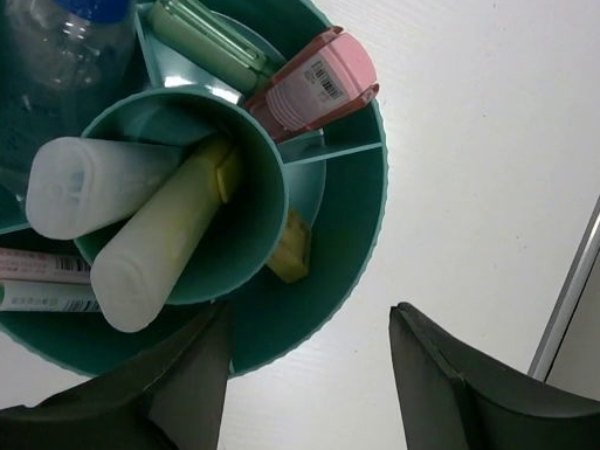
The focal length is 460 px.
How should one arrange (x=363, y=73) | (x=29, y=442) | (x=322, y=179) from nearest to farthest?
(x=29, y=442)
(x=363, y=73)
(x=322, y=179)

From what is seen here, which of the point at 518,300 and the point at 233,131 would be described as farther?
the point at 518,300

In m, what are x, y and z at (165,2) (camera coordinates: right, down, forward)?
(-0.051, -0.084, 0.179)

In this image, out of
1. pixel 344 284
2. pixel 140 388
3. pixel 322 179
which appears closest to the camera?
pixel 140 388

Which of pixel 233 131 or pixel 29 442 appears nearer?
pixel 29 442

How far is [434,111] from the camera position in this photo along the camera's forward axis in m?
0.272

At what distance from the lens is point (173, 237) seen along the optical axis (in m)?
0.132

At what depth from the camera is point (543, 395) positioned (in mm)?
70

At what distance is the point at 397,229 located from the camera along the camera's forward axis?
0.282 metres

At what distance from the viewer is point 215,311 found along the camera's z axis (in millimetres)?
132

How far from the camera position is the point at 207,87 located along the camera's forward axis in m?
0.209

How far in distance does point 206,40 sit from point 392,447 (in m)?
0.286

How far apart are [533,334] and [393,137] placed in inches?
7.41

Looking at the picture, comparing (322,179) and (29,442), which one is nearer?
(29,442)

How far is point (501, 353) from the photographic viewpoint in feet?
1.066

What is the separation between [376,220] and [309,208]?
6.5 centimetres

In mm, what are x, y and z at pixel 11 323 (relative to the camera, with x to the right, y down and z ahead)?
(-95, 33, 153)

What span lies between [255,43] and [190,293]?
0.114m

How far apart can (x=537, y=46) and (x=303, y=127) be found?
19.3 cm

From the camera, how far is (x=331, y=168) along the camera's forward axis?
0.742ft

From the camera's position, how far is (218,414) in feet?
0.404

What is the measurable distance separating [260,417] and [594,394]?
0.270 m

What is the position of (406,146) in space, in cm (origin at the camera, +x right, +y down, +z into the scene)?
(6.3, -4.6, 27.2)
